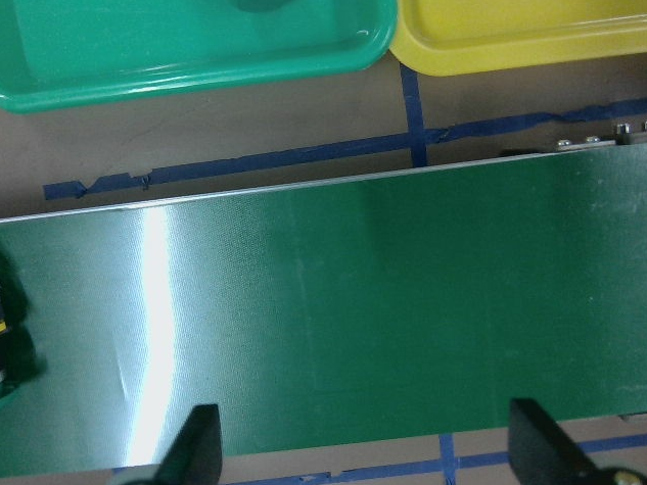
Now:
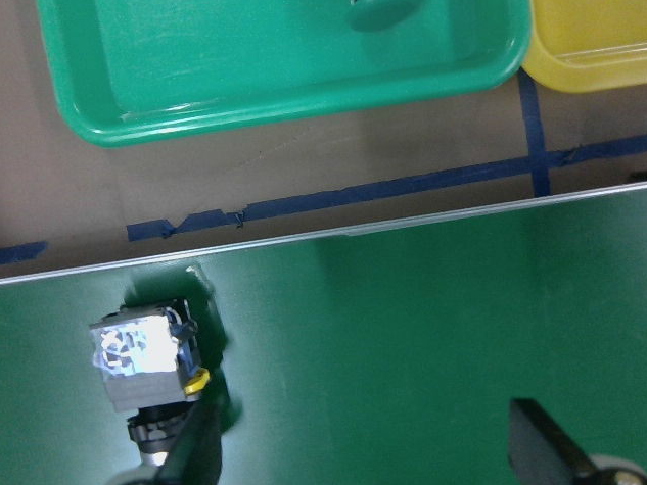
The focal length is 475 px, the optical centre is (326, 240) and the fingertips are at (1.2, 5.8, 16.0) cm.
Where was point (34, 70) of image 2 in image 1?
out of view
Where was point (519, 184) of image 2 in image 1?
[399, 157]
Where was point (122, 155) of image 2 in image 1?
[37, 122]
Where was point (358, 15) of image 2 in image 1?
out of view
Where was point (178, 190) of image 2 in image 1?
[89, 155]
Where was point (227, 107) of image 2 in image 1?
[131, 79]
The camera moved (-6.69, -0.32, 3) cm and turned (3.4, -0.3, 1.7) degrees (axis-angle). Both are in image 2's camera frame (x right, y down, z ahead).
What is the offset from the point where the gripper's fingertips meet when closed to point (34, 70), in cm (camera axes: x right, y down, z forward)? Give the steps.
Same point in image 1: out of view, so can't triangulate
Estimated depth ~ 27.6 cm
Right of the camera = (x - centre x) * depth / focal length = (34 - 326) * 27.6 / 475 = -17.0 cm
Down from the camera = (y - centre y) * depth / focal length = (70 - 240) * 27.6 / 475 = -9.9 cm
Offset = (right, down, depth) - fingertips = (-17.0, -9.9, 27.6) - (1.2, 5.8, 16.0) = (-18.2, -15.7, 11.6) cm
Would the fingertips close on that exact spot? no
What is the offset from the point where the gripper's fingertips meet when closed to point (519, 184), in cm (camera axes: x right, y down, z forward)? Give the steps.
Same point in image 1: (399, 157)
Lens distortion: small
Corrected for the turn = (399, 157) rotated by (-3.4, 0.3, -1.7) degrees = (399, 184)
Parallax in x = 399 - 519 = -120 px
Pixels from centre = 399 - 326 = 73 px
Depth = (focal length * move right - pixels from centre * move ahead) / parallax = (475 * (-6.69) - 73 * 3) / (-120) = (-3177.75 - 219) / (-120) = -3396.75 / (-120) = 28.3 cm
Right of the camera = (x - centre x) * depth / focal length = (519 - 326) * 28.3 / 475 = 11.5 cm
Down from the camera = (y - centre y) * depth / focal length = (184 - 240) * 28.3 / 475 = -3.3 cm
Offset = (right, down, depth) - fingertips = (11.5, -3.3, 28.3) - (1.2, 5.8, 16.0) = (10.3, -9.1, 12.3) cm
Would the fingertips close on that exact spot? no
